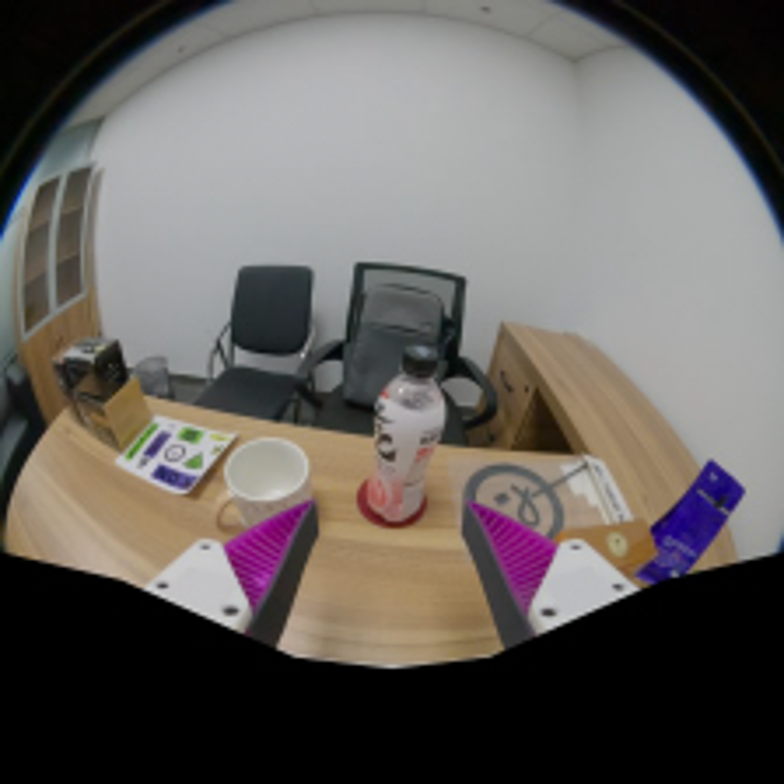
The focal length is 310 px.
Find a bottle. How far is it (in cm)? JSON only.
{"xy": [411, 411], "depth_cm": 26.4}
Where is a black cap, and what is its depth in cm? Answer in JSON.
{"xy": [418, 362], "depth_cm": 25.0}
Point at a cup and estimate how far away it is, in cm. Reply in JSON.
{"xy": [264, 477], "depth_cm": 33.2}
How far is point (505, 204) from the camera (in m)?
1.18
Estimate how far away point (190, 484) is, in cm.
33.4
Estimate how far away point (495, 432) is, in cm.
108.0
